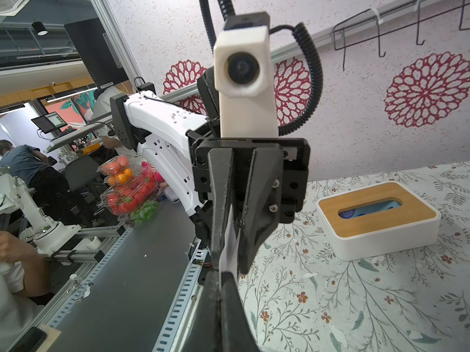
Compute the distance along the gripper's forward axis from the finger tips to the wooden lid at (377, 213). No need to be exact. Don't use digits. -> Twenty-six centimetres.
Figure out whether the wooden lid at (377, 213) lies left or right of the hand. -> Right.
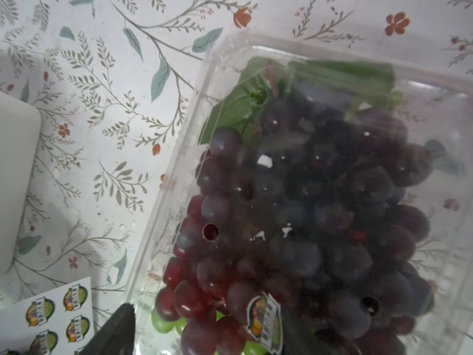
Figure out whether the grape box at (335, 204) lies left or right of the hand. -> Right.
